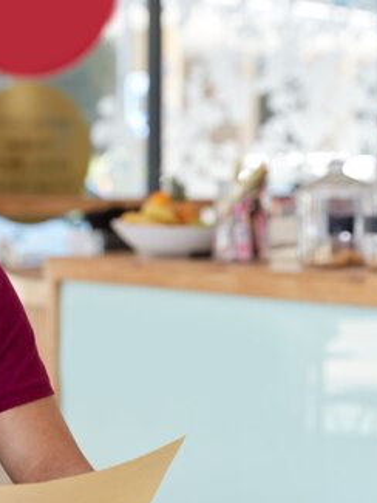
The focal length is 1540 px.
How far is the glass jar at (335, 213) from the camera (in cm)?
347.9
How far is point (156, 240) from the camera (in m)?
3.895
